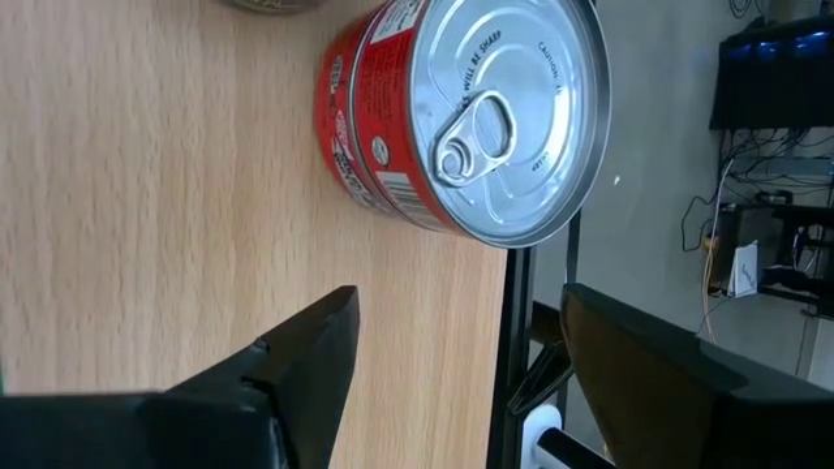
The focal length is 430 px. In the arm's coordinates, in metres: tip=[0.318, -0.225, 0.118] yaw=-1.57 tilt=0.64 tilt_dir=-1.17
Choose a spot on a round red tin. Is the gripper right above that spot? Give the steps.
Round red tin: pixel (471, 117)
Going straight down, the gripper lands at: (330, 257)
Gap right in the picture ≈ 0.015 m
Gap up in the picture ≈ 0.050 m
Picture right, in the arm's axes = (cos(yaw), sin(yaw)) = (cos(-1.57), sin(-1.57)) = (0.001, -1.000)
Picture up, in the arm's axes = (-sin(yaw), cos(yaw)) = (1.000, 0.001)
Move = gap right × picture right + gap up × picture up = 0.015 × (0.001, -1.000) + 0.050 × (1.000, 0.001) = (0.050, -0.015) m
Goal = tip + move = (0.318, -0.225) + (0.050, -0.015) = (0.368, -0.240) m
Length of the move = √(0.050² + (-0.015)²) = 0.052 m
Lined up (within 0.02 m)? 0.052 ≥ 0.02, so no
